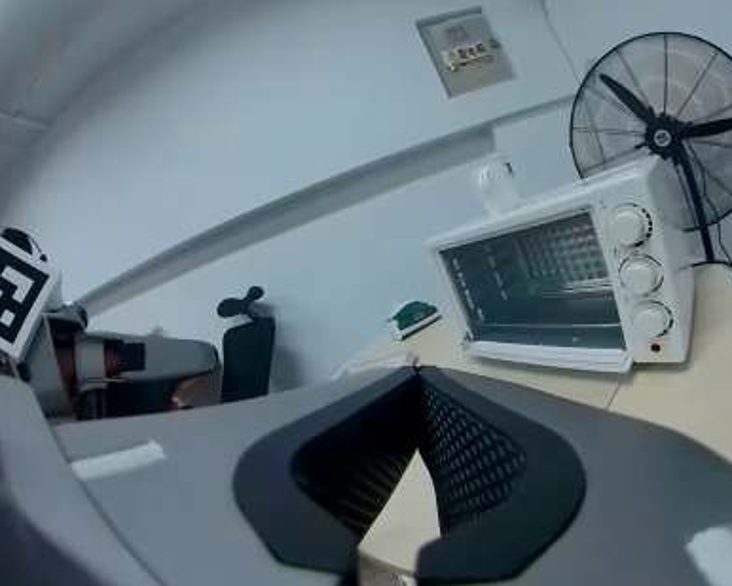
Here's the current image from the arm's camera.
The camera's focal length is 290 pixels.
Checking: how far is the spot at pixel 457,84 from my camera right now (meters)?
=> 1.228 meters
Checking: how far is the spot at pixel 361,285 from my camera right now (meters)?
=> 1.640 meters
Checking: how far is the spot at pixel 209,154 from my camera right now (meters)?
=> 1.474 meters
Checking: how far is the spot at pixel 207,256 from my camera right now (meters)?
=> 1.733 meters
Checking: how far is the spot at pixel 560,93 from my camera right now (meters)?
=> 1.130 meters
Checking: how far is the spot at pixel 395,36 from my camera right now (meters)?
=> 1.205 meters
